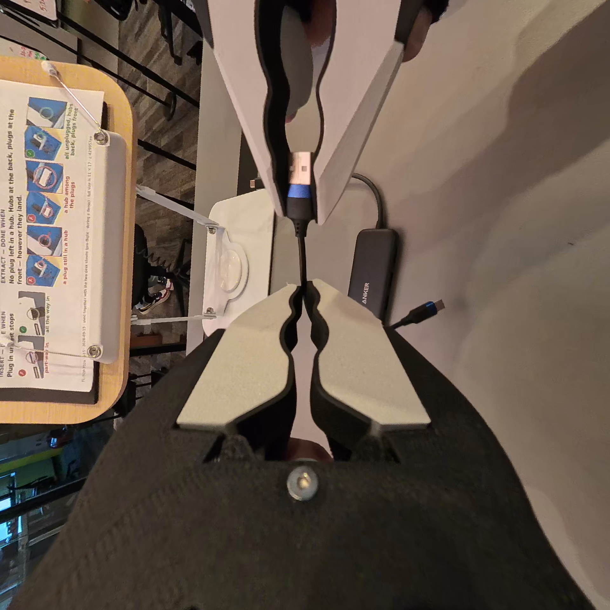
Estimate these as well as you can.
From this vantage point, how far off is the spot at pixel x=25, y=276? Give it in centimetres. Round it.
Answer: It's 24cm away.
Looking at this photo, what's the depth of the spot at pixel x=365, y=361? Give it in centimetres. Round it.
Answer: Approximately 8cm.
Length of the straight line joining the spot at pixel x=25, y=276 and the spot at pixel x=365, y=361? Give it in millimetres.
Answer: approx 323mm
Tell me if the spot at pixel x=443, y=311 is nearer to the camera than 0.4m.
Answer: Yes
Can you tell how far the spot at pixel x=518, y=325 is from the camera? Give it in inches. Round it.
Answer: About 7in from the camera.
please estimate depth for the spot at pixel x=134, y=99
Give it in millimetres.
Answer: Looks like 3146mm.
